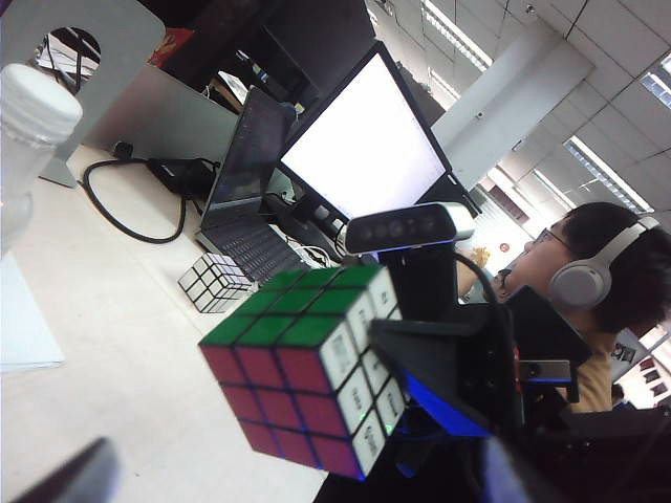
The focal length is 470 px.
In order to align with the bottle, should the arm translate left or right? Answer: left
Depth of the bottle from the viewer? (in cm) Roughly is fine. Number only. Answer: 24
